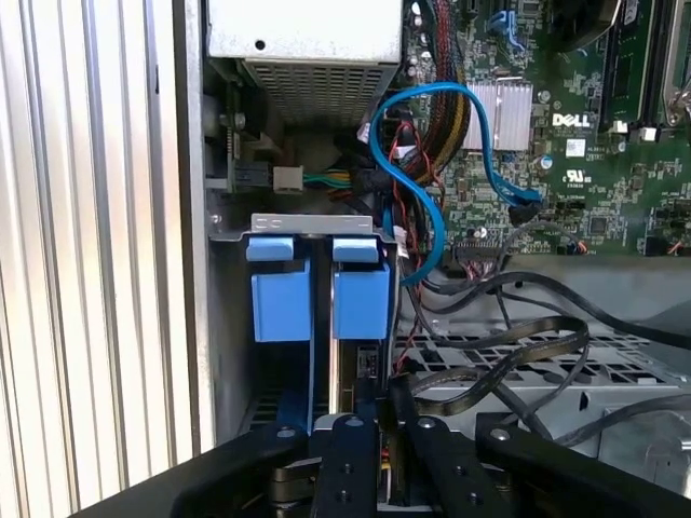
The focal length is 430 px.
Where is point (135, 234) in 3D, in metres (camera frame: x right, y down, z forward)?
(-0.149, -0.022, 0.304)

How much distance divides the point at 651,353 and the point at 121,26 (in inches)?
16.23

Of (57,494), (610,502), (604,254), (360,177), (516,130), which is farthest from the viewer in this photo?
(57,494)

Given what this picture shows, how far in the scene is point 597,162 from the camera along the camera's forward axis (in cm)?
29.4

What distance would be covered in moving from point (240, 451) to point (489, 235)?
0.246 m

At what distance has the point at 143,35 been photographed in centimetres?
28.4

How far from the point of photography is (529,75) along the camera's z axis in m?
0.281

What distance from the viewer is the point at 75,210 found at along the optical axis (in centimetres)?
29.8

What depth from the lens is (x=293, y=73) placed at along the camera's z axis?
5.98 inches

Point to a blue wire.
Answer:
(435, 215)

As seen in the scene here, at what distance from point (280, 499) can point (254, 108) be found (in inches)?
5.67

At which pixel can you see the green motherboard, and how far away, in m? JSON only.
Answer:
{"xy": [561, 141], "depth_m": 0.290}

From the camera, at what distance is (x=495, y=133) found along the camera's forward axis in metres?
0.282

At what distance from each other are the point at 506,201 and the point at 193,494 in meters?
0.271

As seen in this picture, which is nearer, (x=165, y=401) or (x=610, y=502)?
(x=610, y=502)

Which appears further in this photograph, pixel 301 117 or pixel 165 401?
pixel 165 401

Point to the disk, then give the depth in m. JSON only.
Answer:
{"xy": [362, 372], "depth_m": 0.173}

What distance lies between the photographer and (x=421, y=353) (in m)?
0.277

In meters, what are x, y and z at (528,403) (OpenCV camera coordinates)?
(0.102, 0.077, 0.235)

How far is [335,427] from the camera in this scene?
10.8 centimetres
